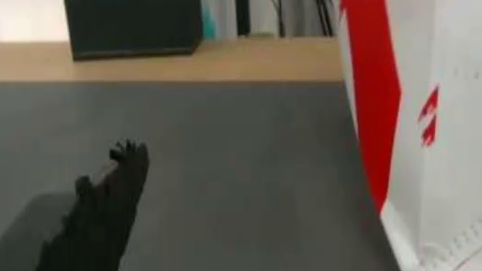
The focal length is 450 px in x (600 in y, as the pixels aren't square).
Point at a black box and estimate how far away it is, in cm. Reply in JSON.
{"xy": [134, 14], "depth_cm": 74.4}
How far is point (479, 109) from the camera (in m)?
0.243
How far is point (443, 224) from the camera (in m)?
0.261
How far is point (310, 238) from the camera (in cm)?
35.6
